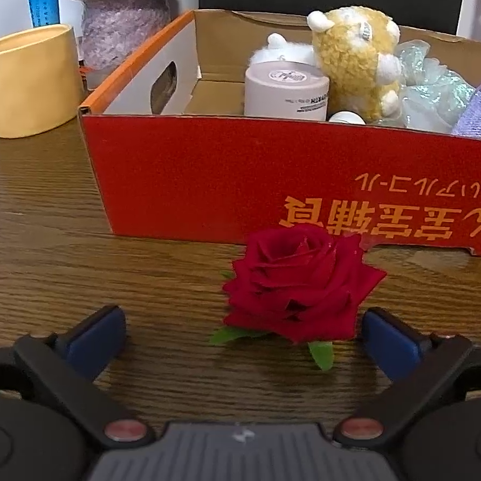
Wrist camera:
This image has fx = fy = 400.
- From which side should air be blown at the tan plush toy to move it away from the photo's middle, left or right?
= left
- Moving the tan plush toy which way, right or left, would make it less off-centre in the picture?
= left
- With only the camera's flash as light, would the red rose near (301,283) receive more flash light than the tan plush toy?
= yes
- If the camera fired its flash, would the red rose near (301,283) catch more of that light than the tan plush toy?
= yes
